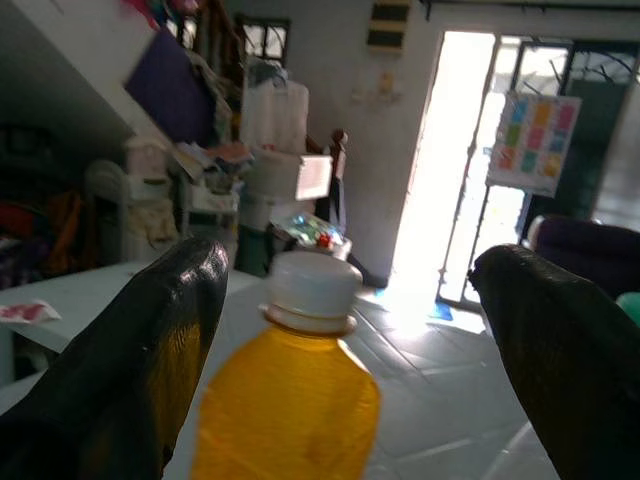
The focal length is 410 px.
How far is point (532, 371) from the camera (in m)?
0.08
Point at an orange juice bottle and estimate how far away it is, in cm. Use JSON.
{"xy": [289, 409], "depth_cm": 12.2}
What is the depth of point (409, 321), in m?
0.66
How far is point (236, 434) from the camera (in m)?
0.12
